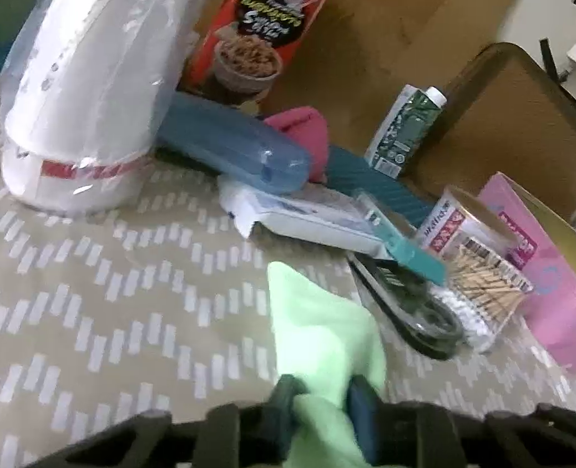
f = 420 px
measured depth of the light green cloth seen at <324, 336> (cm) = 15.4
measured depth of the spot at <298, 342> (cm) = 16.0
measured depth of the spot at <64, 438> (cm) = 10.4
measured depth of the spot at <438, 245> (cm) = 34.3
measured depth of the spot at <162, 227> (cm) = 21.1
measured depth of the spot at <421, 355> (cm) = 22.1
